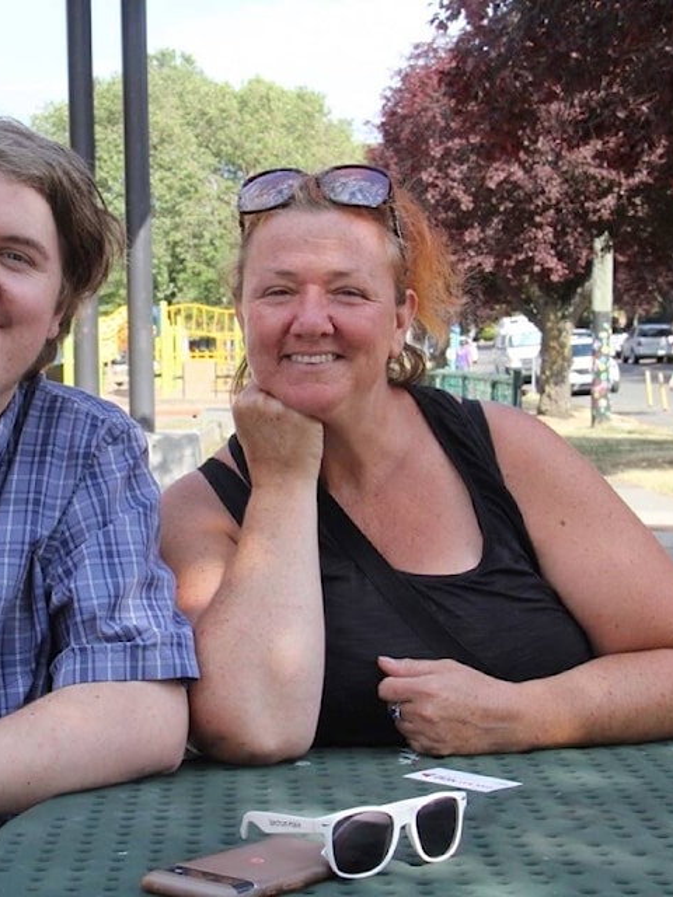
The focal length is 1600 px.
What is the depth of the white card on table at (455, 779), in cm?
208.6
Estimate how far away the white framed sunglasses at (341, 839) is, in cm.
171.0
